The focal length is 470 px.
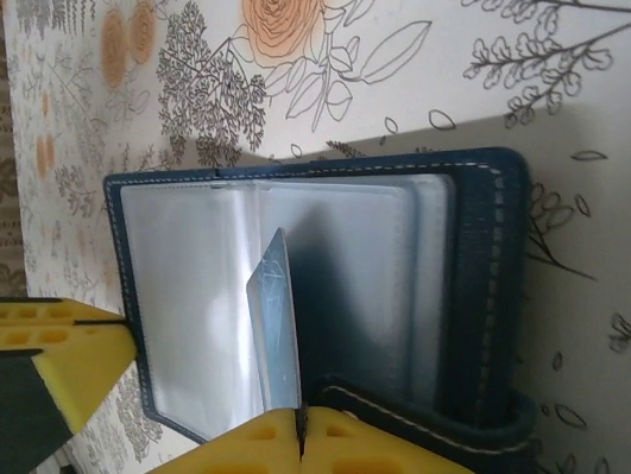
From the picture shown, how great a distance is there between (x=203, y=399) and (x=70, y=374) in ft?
0.159

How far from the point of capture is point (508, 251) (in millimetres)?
80

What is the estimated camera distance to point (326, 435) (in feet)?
0.253

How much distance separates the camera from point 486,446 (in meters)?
0.075

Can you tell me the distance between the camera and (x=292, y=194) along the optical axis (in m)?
0.123

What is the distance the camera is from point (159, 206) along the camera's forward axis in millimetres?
162

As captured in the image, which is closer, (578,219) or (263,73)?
(578,219)

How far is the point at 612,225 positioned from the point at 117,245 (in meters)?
0.164

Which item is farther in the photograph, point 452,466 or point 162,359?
point 162,359

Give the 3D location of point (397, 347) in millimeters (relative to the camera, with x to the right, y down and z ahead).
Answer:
(17, 23, 98)

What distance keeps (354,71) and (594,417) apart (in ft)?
0.287

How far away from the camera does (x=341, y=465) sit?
0.225ft

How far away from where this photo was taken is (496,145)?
8.9 cm

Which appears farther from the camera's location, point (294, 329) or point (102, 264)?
point (102, 264)

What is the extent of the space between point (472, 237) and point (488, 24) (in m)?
0.040

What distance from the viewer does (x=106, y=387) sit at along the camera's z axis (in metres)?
0.174

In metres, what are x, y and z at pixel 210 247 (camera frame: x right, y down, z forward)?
(-0.035, 0.004, 0.153)

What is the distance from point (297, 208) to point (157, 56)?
0.123 m

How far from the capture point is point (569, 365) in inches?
3.20

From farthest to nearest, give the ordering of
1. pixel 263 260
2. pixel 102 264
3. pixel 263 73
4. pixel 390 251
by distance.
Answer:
pixel 102 264 > pixel 263 73 > pixel 263 260 > pixel 390 251

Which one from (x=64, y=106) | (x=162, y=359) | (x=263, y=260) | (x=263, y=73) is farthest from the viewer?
(x=64, y=106)

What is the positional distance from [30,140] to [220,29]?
1.204ft

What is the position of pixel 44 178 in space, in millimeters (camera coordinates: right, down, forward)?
(-239, -52, 398)
